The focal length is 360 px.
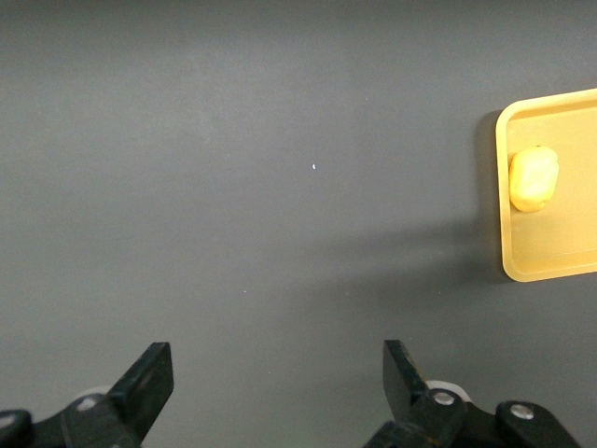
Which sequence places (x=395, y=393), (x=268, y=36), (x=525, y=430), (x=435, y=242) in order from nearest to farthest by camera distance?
(x=525, y=430), (x=395, y=393), (x=268, y=36), (x=435, y=242)

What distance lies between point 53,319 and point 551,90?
2.728ft

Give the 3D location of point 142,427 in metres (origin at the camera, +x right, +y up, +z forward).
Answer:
(-0.055, -0.068, 0.123)

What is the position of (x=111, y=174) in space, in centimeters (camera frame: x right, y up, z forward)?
(-28.1, 8.0, 53.1)

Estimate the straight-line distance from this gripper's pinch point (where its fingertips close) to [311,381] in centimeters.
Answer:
47.0

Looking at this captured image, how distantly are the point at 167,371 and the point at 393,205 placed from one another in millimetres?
449

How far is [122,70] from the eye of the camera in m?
0.505

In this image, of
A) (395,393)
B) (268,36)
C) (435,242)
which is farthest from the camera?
(435,242)

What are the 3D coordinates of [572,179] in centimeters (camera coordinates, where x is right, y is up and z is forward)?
(40.2, 7.2, 53.1)

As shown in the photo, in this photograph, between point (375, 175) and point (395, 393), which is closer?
point (395, 393)

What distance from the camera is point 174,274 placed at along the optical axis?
0.560 meters

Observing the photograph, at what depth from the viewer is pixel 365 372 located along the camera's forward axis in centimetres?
59.2

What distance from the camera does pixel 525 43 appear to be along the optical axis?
50.3cm

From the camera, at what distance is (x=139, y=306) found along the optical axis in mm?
568

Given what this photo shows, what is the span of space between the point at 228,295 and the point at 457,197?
382mm

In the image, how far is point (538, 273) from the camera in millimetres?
540

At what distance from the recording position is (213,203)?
21.26 inches

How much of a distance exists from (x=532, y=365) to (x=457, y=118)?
1.385 ft

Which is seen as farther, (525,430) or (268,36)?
(268,36)

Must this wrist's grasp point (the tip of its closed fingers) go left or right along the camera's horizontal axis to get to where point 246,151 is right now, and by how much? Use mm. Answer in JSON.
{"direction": "left", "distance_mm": 69}

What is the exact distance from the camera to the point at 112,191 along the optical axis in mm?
536

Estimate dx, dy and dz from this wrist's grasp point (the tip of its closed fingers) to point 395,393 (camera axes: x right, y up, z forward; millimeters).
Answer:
(45, 2, -34)

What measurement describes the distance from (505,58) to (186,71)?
0.451 m

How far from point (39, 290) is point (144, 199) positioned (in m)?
0.227

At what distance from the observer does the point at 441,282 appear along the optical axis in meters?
0.565

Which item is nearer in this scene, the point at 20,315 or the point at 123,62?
the point at 123,62

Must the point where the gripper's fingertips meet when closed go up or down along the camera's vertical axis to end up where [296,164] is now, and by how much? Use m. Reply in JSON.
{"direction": "up", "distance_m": 0.155}
